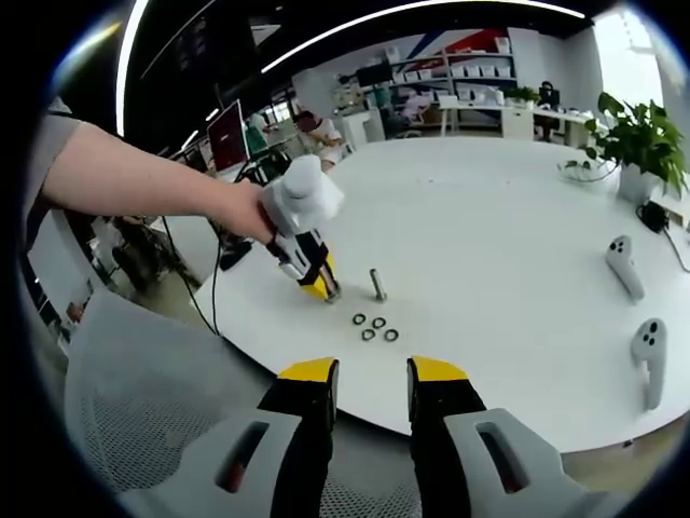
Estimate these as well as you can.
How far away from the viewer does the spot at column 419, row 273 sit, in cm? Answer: 36.2
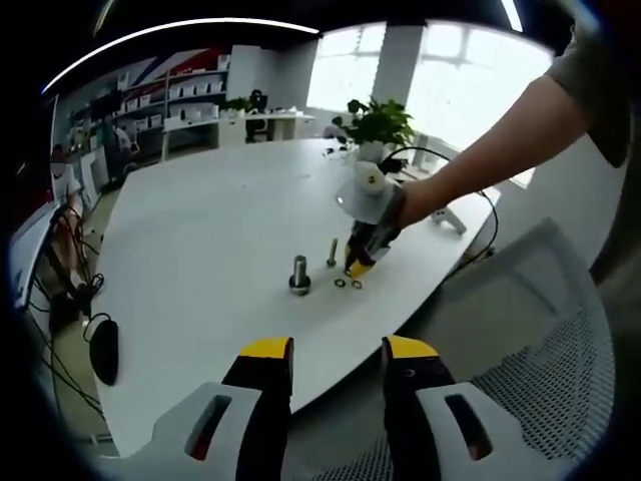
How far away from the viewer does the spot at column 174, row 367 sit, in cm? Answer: 19.1
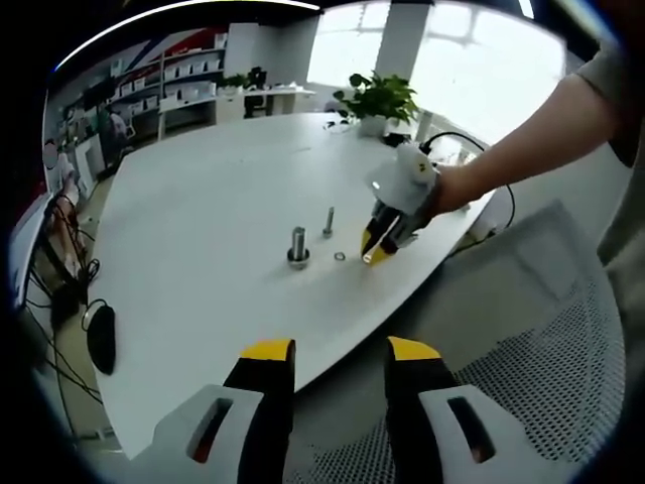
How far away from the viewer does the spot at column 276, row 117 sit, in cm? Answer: 107.5
